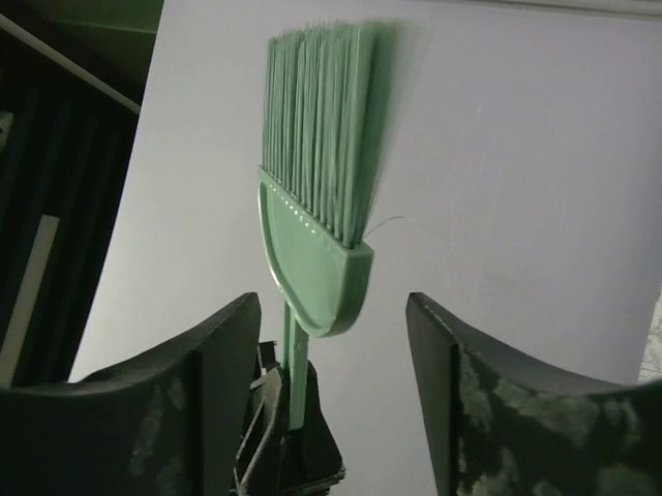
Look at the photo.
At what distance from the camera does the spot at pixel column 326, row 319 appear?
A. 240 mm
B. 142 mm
B.
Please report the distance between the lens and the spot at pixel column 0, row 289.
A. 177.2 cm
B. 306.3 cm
A.
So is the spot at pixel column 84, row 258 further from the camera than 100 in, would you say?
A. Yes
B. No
B.
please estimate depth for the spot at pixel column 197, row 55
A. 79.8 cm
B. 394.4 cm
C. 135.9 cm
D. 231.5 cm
A.
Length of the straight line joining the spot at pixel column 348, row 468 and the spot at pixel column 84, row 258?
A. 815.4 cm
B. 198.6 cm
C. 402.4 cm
B.
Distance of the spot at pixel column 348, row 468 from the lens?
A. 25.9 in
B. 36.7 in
A.
